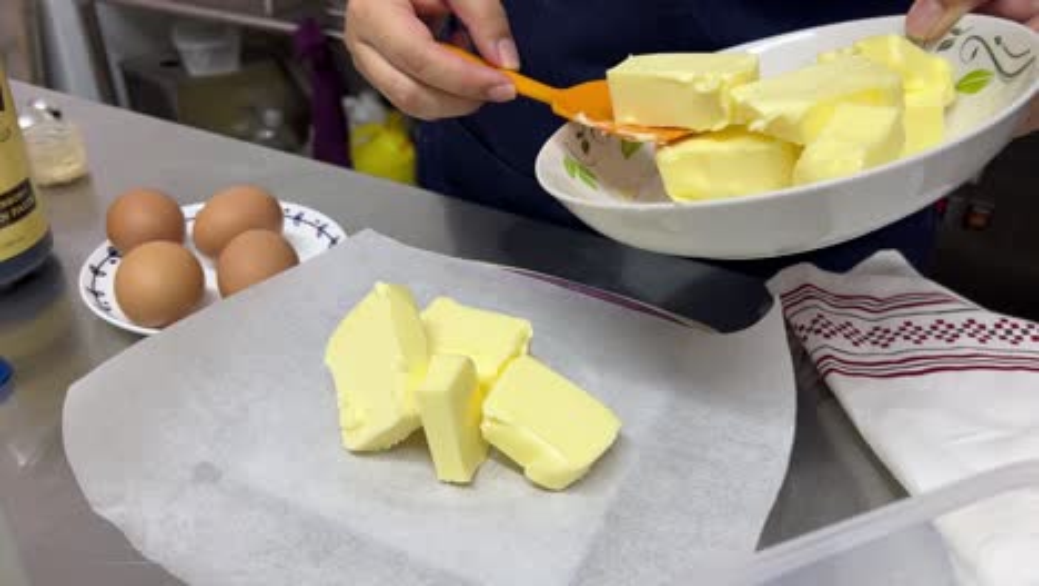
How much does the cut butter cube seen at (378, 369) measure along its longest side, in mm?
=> 86
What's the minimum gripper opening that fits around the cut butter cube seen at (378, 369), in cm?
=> 5.2
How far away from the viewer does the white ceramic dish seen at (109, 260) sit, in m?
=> 0.963
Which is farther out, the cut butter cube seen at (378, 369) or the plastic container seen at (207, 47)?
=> plastic container
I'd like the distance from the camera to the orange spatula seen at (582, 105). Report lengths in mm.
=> 833
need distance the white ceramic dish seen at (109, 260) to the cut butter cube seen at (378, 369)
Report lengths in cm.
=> 23.8
